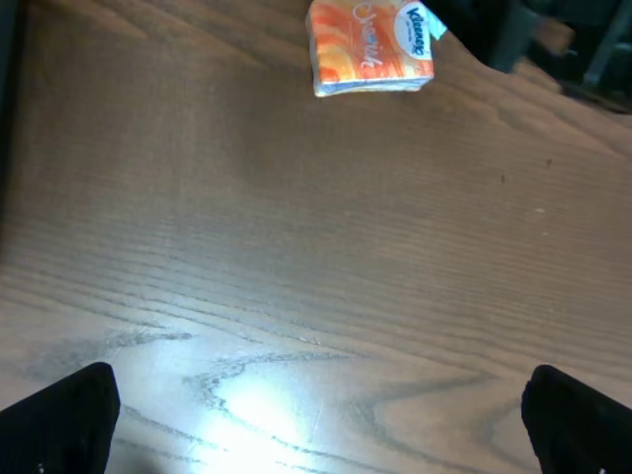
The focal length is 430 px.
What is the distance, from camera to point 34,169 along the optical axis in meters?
0.260

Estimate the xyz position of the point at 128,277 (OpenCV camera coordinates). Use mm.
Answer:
(-120, 26, 273)

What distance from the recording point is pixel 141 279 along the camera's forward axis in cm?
27.5

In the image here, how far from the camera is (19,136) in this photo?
0.843 feet

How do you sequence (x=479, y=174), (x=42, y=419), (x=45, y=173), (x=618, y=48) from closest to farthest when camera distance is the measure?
(x=42, y=419) < (x=618, y=48) < (x=45, y=173) < (x=479, y=174)

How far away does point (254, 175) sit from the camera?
281 mm

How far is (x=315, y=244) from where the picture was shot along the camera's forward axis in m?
0.291

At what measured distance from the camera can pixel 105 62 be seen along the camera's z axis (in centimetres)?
26.1

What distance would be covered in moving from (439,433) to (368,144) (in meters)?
0.220

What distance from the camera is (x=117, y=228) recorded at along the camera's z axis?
0.886 ft

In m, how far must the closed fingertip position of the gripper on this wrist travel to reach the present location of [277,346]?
0.203

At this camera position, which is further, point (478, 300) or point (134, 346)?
point (478, 300)

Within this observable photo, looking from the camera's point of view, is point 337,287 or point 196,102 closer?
point 196,102

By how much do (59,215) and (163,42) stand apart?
12.5 centimetres

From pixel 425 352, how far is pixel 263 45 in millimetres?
239

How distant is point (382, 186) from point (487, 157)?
8.2cm

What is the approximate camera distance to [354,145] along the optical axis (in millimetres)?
291

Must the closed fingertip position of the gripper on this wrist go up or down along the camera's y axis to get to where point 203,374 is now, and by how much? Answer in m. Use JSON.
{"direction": "down", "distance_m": 0.058}

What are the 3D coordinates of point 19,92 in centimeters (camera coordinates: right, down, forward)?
(-17.8, -8.7, 25.5)

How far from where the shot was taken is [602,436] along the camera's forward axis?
0.071 metres

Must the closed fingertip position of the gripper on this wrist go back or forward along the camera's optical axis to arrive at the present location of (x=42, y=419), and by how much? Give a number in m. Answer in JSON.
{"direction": "back", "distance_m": 0.023}

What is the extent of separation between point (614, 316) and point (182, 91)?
36.2cm

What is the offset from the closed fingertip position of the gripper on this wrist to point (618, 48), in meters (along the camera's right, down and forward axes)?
(0.108, -0.101, 0.054)

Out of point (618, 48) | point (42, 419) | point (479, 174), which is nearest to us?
point (42, 419)

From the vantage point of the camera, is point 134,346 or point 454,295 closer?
point 134,346

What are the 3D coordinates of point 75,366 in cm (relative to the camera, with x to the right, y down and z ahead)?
(-15.4, 8.3, 27.2)

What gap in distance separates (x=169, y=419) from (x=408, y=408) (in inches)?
6.64
